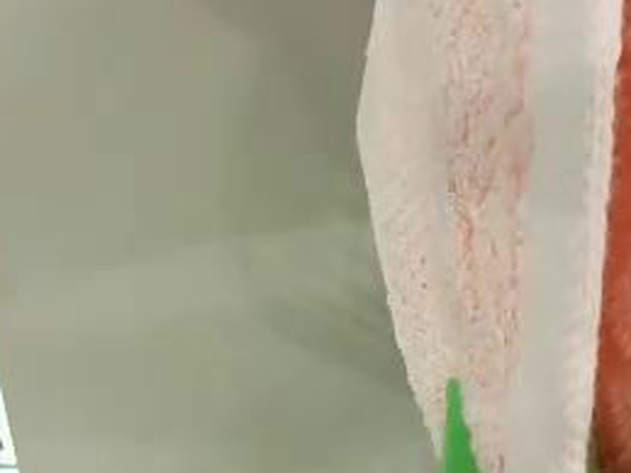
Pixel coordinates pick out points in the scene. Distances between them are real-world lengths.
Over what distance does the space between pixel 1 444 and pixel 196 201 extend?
340 millimetres

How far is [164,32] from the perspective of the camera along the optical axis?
0.47 metres

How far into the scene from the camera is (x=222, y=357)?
52.9 centimetres

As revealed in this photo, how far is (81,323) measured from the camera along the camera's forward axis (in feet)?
1.70

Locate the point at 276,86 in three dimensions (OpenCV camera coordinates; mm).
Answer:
(-23, -82, 482)

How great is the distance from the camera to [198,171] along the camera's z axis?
0.49 metres

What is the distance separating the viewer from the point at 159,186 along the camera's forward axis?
1.625ft

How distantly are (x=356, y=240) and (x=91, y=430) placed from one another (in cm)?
20.9

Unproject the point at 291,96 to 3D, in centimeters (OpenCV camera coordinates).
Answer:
(-1.5, -7.7, 48.3)

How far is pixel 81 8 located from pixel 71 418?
0.25 metres

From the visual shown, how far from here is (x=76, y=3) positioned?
462 millimetres

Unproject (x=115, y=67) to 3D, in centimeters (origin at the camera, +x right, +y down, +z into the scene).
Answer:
(-11.2, -9.2, 47.3)

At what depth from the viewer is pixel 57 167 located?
1.603 feet

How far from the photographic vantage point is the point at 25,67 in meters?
0.47

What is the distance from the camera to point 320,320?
1.722 ft
